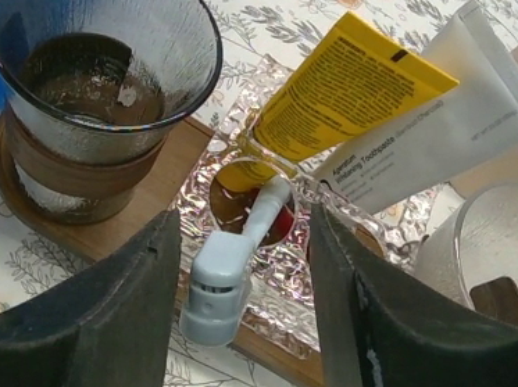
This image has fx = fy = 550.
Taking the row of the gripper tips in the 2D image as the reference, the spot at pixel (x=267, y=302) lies below it.
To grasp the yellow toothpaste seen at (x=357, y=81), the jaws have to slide right.
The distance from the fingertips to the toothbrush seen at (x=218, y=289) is 0.021 m.
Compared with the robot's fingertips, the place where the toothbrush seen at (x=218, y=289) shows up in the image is lower.
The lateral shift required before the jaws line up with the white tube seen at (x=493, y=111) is 0.082 m right.
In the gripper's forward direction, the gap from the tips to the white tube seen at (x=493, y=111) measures 0.045 m.
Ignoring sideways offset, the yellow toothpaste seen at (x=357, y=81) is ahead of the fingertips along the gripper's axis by 0.060 m.
